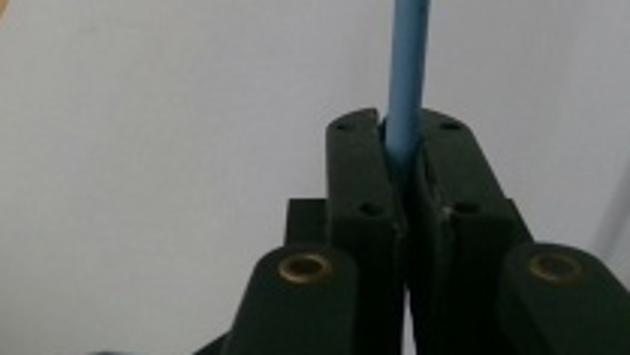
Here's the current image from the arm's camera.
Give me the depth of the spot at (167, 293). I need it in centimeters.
24.4 cm

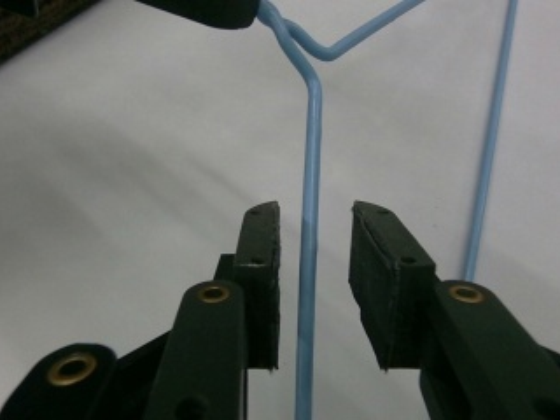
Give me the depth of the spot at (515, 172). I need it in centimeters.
17.1 cm

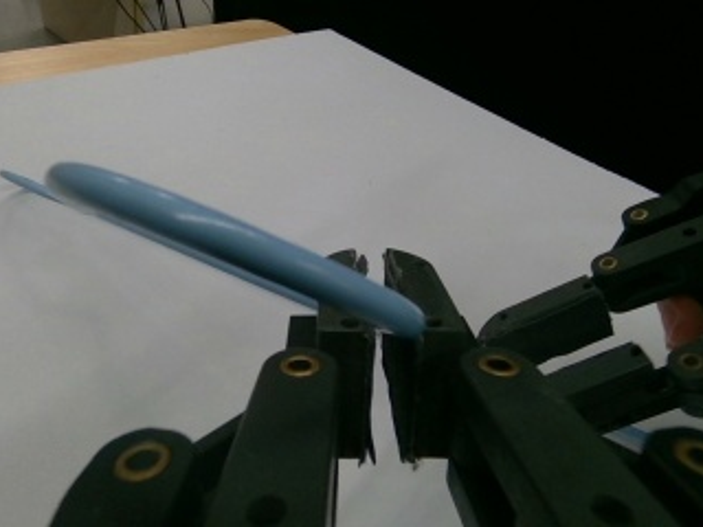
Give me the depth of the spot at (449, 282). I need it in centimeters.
27.3 cm

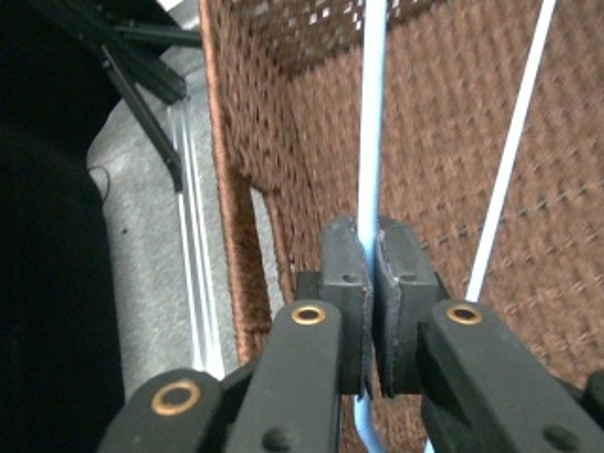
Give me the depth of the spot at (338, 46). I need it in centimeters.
33.2 cm

